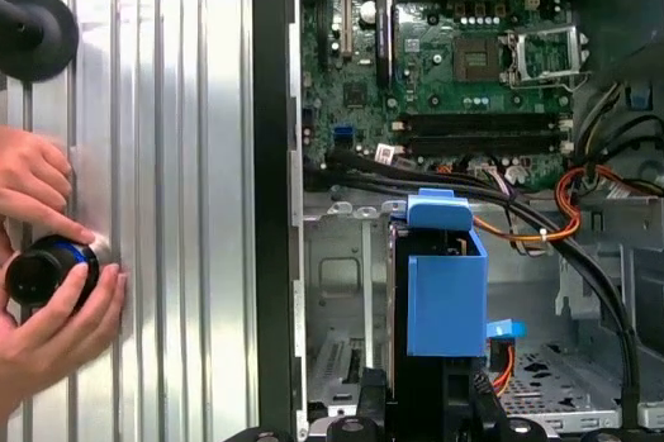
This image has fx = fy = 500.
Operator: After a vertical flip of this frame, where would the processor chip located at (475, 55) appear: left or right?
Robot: Right
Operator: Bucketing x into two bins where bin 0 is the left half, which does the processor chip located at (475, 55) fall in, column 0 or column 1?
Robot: Column 1
